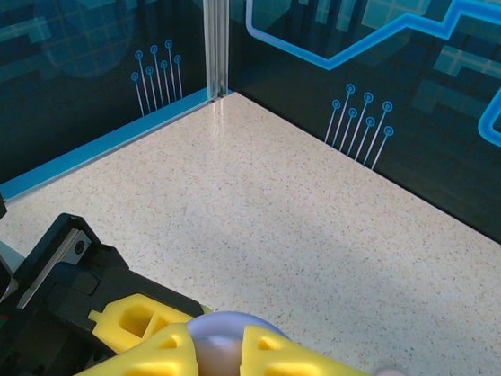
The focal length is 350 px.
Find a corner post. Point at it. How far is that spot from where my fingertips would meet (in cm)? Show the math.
Where the fingertips would meet: pixel (220, 346), depth ≈ 9.3 cm
Corner post: pixel (215, 51), depth ≈ 81.0 cm
Ahead = object depth - fingertip depth = 81.0 - 9.3 = 71.7 cm
Right of the fingertips ≈ 0.1 cm
Down from the fingertips ≈ -41.4 cm
Straight-line distance = √(ahead² + right² + down²) = √(71.7² + 0.1² + (-41.4)²) = 82.8 cm
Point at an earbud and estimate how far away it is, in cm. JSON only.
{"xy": [218, 356], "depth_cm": 9.7}
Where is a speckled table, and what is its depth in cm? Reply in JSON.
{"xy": [286, 202], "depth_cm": 61.5}
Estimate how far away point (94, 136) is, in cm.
75.4
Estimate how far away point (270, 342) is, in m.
0.08
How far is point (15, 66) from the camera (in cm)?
57.7
